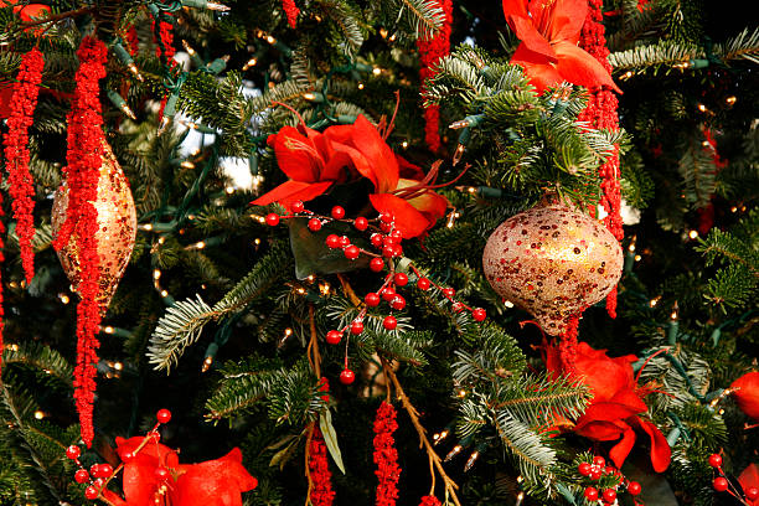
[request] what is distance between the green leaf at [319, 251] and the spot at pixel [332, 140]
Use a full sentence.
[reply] The estimated distance from the spot at pixel [332, 140] to the green leaf at [319, 251] is 0.102 m.
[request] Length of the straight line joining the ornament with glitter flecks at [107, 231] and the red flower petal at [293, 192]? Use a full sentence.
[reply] The actual distance between the ornament with glitter flecks at [107, 231] and the red flower petal at [293, 192] is close to 0.170 m.
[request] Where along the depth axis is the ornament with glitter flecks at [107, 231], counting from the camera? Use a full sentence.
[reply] In camera coordinates, the ornament with glitter flecks at [107, 231] has a depth of 0.966 m.
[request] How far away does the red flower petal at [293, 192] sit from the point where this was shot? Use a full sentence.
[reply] In this image, the depth of the red flower petal at [293, 192] is roughly 0.994 m.
